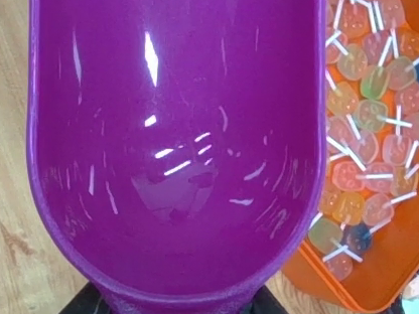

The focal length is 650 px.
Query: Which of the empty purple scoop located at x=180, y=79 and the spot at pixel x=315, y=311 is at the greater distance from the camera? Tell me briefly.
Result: The spot at pixel x=315, y=311, by depth.
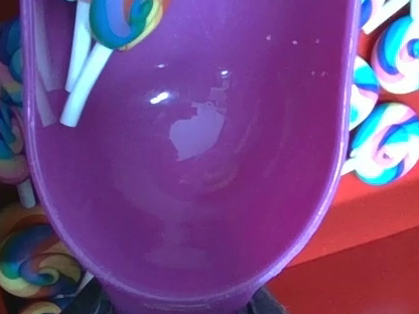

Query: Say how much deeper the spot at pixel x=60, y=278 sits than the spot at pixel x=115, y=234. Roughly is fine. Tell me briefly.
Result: Roughly 4 centimetres.
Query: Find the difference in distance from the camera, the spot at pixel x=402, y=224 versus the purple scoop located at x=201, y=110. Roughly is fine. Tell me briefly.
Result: I'd say 11 centimetres.
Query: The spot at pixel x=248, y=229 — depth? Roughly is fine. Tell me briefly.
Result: The depth is 11 centimetres.
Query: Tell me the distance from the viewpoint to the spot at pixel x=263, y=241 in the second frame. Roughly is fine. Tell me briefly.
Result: The camera is 11 centimetres from the spot at pixel x=263, y=241 in the second frame.
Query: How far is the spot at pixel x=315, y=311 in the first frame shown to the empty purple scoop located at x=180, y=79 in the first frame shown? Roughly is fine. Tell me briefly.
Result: Approximately 35 centimetres.
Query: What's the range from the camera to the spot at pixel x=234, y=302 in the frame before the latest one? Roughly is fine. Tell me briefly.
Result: I'd say 11 centimetres.
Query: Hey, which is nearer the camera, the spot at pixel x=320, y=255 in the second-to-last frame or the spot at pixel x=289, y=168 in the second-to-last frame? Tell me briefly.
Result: That's the spot at pixel x=289, y=168 in the second-to-last frame.
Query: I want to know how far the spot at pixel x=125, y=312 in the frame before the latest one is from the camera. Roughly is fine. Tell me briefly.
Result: The depth is 11 centimetres.
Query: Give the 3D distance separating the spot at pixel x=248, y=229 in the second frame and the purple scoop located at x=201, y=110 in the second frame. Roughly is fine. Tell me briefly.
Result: My estimate is 2 centimetres.
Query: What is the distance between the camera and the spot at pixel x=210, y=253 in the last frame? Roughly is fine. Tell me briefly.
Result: The spot at pixel x=210, y=253 in the last frame sits about 11 centimetres away.
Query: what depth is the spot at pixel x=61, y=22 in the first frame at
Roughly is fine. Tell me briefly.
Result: About 11 centimetres.
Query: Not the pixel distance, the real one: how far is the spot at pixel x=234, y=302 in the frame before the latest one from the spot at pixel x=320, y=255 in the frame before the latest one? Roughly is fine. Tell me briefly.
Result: Around 32 centimetres.
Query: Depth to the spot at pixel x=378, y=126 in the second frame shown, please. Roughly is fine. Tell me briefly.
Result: About 19 centimetres.
